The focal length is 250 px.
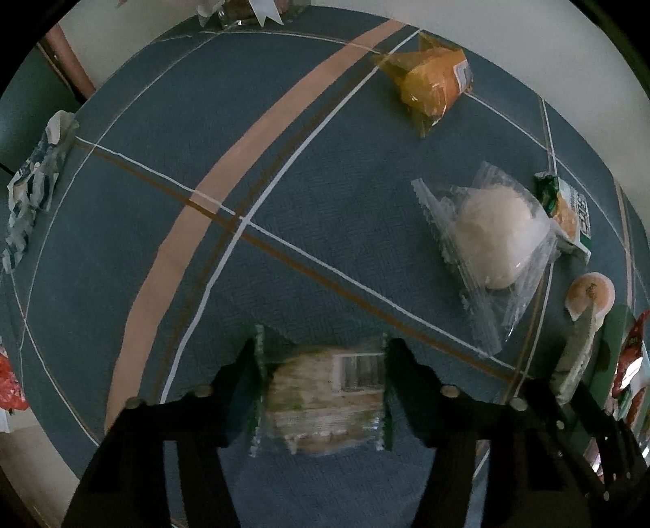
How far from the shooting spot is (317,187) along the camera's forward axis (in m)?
0.137

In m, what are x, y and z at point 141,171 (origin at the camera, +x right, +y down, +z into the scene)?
(-0.140, -0.083, 0.141)

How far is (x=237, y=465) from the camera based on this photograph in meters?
0.107

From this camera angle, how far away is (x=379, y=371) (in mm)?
101

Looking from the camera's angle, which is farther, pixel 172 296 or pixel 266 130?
pixel 266 130

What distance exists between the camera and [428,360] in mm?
120

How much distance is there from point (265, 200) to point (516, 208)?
5.27 inches

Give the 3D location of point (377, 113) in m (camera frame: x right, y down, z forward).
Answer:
(0.039, -0.120, 0.150)

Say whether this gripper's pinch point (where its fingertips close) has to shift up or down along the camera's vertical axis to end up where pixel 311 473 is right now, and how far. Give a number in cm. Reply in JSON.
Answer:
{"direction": "down", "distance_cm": 7.3}

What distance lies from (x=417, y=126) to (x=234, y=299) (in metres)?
0.170

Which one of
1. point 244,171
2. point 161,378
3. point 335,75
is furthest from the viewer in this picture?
point 335,75

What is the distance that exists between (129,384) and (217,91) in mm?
237

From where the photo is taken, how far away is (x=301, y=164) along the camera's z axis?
0.460 feet

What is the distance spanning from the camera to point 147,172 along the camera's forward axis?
0.462 feet

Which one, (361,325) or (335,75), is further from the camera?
(335,75)

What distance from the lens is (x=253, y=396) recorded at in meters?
0.092

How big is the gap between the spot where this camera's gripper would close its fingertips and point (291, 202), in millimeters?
80

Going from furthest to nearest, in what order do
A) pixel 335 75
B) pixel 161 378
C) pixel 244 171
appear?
pixel 335 75, pixel 244 171, pixel 161 378

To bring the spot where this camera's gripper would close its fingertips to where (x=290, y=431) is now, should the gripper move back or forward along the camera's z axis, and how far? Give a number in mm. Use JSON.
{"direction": "back", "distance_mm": 40}

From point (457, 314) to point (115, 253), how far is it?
223 mm

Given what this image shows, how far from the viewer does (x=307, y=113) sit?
5.87 inches

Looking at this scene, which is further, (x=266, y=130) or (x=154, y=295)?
(x=266, y=130)

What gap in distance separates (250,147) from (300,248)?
0.263ft

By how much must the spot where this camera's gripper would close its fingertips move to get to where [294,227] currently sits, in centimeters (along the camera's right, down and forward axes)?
(-1.5, -6.2, 0.2)

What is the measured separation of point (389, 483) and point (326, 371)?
8.9cm

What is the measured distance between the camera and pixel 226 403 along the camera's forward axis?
2.72 inches

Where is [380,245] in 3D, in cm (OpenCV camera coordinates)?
(3.0, -1.8, 13.1)
